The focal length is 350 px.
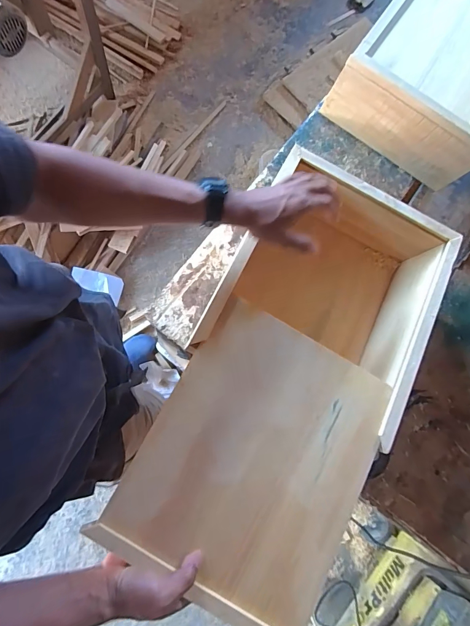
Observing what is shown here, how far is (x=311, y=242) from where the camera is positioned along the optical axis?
0.485 metres

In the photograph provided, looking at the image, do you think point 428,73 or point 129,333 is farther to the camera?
point 129,333

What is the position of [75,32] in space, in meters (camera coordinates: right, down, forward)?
(-0.748, -1.314, 1.467)

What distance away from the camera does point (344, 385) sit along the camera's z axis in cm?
52.1

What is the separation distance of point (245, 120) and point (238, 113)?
0.154 ft

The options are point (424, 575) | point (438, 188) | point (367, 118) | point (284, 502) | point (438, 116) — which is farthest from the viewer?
point (424, 575)

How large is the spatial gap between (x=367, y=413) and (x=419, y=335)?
0.144m

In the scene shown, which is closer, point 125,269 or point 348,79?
point 348,79

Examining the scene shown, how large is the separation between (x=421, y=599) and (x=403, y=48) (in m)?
1.453

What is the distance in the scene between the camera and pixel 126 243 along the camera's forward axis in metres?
1.400

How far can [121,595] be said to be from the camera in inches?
16.18

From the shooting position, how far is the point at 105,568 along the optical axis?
16.92 inches

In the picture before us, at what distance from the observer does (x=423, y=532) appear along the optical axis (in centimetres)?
66.5

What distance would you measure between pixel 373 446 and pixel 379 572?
1.092 meters

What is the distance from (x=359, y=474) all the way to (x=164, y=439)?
26.3 cm

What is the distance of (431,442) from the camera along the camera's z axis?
68.6cm

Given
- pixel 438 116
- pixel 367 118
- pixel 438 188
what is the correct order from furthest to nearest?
pixel 438 188 > pixel 367 118 > pixel 438 116

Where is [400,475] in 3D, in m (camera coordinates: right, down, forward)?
(0.280, 0.272, 0.667)

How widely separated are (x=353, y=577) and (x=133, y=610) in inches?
51.23

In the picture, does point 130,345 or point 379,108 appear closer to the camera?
point 379,108

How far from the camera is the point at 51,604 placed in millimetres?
394

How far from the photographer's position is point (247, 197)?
1.466ft

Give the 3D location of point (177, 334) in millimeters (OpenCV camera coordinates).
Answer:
(-105, 32, 629)
